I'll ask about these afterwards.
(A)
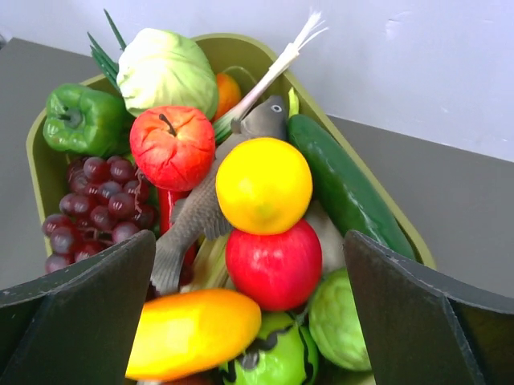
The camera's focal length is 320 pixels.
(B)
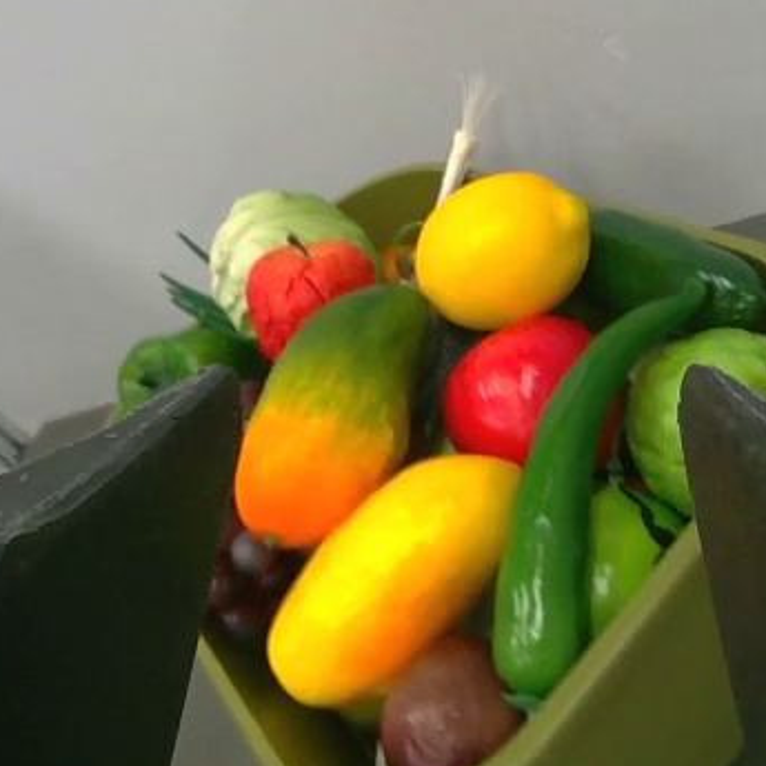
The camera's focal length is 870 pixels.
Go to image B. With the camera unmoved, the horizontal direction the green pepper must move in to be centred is left.
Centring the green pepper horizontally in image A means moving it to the right.
